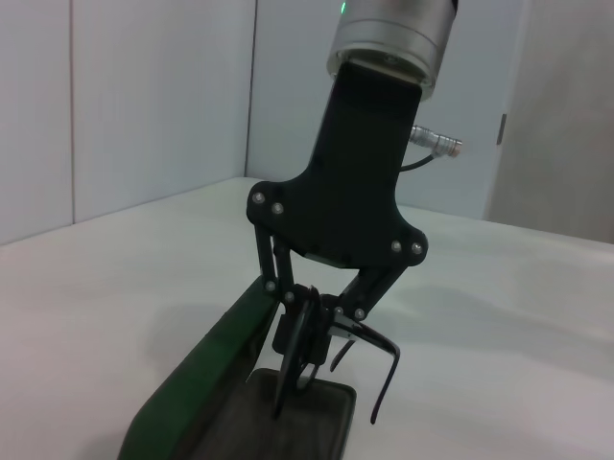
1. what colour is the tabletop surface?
The surface is off-white.
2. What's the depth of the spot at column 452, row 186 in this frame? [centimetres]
86.6
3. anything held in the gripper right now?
can't tell for sure from this view
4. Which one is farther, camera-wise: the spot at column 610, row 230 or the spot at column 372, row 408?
spot at column 610, row 230
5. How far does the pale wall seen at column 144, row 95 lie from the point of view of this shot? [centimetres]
70.1
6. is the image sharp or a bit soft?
a bit soft and hazy
